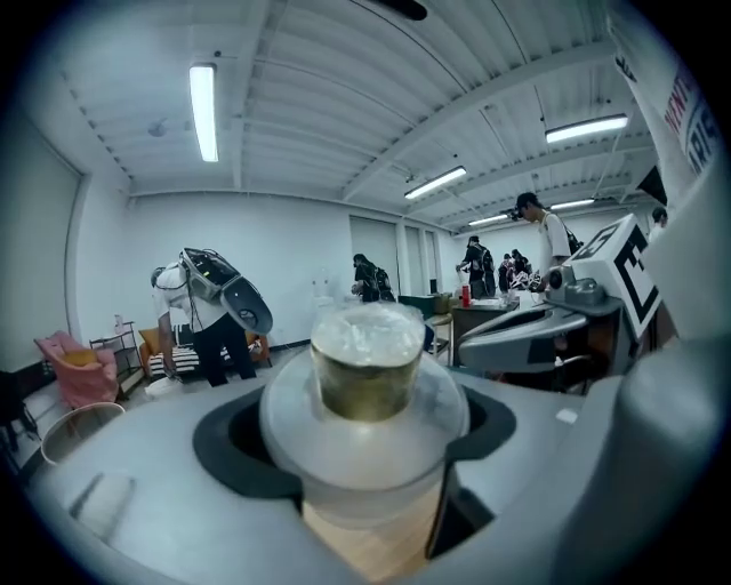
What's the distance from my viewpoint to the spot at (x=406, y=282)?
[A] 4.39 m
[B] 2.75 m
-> [A] 4.39 m
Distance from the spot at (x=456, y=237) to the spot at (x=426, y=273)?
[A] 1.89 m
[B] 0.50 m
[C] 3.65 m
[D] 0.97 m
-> [A] 1.89 m
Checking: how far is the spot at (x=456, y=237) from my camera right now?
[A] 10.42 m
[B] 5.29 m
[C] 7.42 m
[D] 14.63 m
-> [B] 5.29 m
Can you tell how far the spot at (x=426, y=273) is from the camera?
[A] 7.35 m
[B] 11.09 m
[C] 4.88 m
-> [C] 4.88 m
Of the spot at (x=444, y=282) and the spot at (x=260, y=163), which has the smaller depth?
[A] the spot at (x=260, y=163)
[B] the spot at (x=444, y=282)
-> [A] the spot at (x=260, y=163)
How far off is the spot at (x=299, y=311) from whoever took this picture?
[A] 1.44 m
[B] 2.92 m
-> [B] 2.92 m
